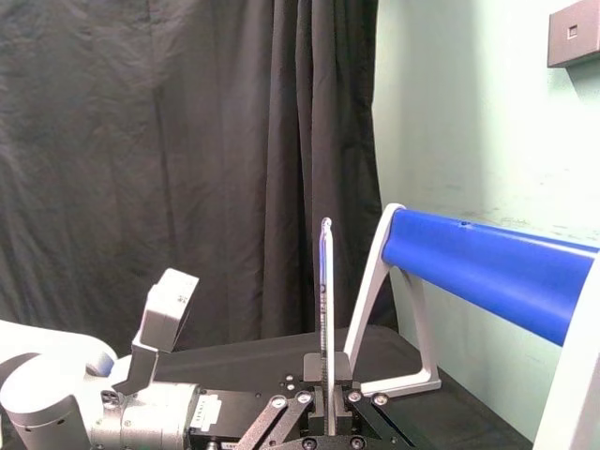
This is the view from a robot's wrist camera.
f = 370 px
How far are pixel (82, 202) and pixel (468, 98) from each other?
1) 81.2 centimetres
2) 116.8 centimetres
3) 56.5 centimetres
2) 116.8 centimetres
What's the z-distance of pixel (195, 180) from the camera?
1) 115.3 centimetres
2) 53.6 centimetres
3) 78.6 centimetres
1) 115.3 centimetres
How far away does pixel (391, 106) sit from the point where this was shot?
1) 249.0 centimetres
2) 119.1 centimetres
2) 119.1 centimetres
Which is nearer in depth, pixel (40, 199) or pixel (468, 98)?
1) pixel (40, 199)
2) pixel (468, 98)
2) pixel (468, 98)
Looking at this photo, what's the depth of pixel (82, 202)?
1) 118.2 centimetres
2) 70.0 centimetres
1) 118.2 centimetres
Which of pixel (346, 136) or pixel (398, 287) is the shorter distance from the camera?
1) pixel (346, 136)
2) pixel (398, 287)
1) pixel (346, 136)
Calculate the distance from pixel (398, 287) to pixel (195, 180).
1) 72.3 centimetres
2) 35.3 centimetres
3) 148.2 centimetres
4) 17.2 centimetres
1) 72.3 centimetres
Roughly how far is pixel (346, 136) from pixel (40, 199) in the actual scene?
1) 100.4 centimetres
2) 212.8 centimetres
1) 100.4 centimetres
